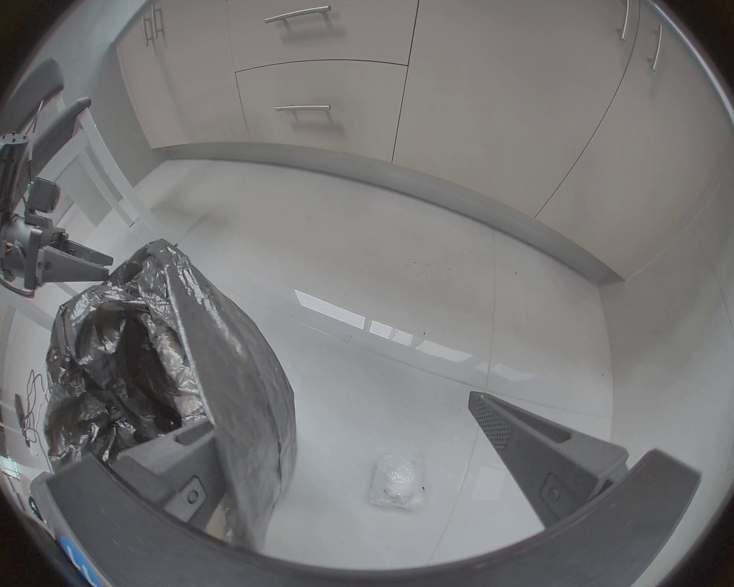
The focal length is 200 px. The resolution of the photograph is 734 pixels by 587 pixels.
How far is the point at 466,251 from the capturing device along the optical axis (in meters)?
0.47

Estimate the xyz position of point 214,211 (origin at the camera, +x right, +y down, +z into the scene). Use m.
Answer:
(-0.444, -0.241, 0.486)

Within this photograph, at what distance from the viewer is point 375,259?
1.421ft

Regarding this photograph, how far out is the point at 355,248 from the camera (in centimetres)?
44.5

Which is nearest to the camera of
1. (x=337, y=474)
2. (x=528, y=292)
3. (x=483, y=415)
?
(x=483, y=415)

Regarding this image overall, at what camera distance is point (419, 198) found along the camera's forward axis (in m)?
0.56

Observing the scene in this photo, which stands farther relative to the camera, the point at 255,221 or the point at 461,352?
the point at 255,221

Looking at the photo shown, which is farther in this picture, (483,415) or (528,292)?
(528,292)

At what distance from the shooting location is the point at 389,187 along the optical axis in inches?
21.99

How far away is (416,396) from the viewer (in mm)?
309

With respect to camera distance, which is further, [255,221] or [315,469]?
[255,221]

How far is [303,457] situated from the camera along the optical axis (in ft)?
0.82

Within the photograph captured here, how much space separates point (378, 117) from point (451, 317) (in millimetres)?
450

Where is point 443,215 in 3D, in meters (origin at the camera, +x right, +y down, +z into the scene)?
(0.213, -0.218, 0.529)

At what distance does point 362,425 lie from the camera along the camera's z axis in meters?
0.28

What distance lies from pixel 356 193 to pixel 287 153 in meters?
0.27

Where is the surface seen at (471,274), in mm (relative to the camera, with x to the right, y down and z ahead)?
(238, -43, 436)

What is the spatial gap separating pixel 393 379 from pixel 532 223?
0.53 metres

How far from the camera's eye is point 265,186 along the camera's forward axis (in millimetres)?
545

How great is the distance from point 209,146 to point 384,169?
74.1 centimetres

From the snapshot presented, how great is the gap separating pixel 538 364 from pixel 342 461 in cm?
42.4

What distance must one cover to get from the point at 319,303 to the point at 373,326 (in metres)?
0.11

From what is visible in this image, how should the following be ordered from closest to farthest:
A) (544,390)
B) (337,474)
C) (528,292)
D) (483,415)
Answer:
(483,415)
(337,474)
(544,390)
(528,292)
